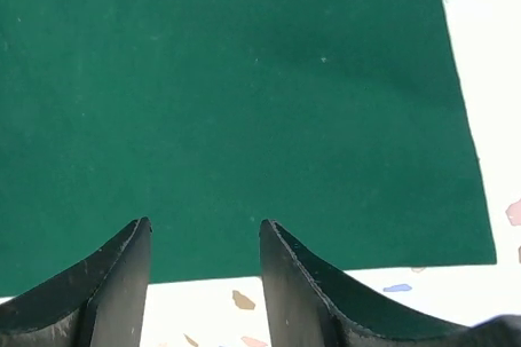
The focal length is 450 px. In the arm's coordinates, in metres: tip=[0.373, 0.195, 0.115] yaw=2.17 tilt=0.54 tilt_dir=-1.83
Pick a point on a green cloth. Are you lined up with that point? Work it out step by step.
Green cloth: pixel (220, 62)
Going straight down, the gripper lands at: (277, 127)
Gap right in the picture ~ -0.032 m
Gap up in the picture ~ 0.031 m
Picture right, in the arm's axes = (cos(yaw), sin(yaw)) = (cos(2.17), sin(2.17)) = (-0.564, 0.826)
Picture up, in the arm's axes = (-sin(yaw), cos(yaw)) = (-0.826, -0.564)
Move = gap right * picture right + gap up * picture up = -0.032 * (-0.564, 0.826) + 0.031 * (-0.826, -0.564) = (-0.008, -0.044) m
Goal = tip + move = (0.373, 0.195) + (-0.008, -0.044) = (0.365, 0.151) m
Length of the move = sqrt((-0.008)**2 + (-0.044)**2) = 0.045 m
Lined up (within 0.02 m)? 0.045 >= 0.02, so no
